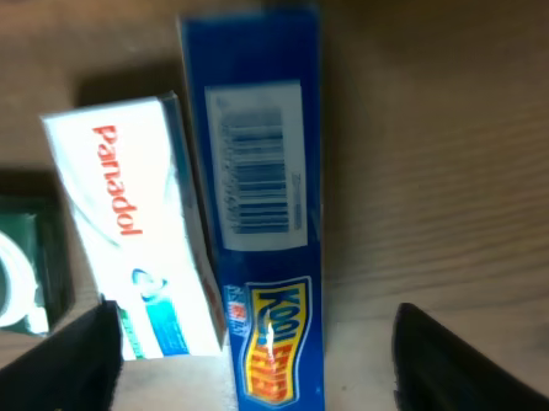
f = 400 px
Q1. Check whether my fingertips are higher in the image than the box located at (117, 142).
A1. no

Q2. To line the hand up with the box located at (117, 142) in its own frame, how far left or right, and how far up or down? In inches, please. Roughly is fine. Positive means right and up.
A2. -2, 1

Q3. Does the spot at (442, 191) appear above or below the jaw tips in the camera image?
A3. above

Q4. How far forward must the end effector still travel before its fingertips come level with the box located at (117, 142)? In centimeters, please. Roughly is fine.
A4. 8

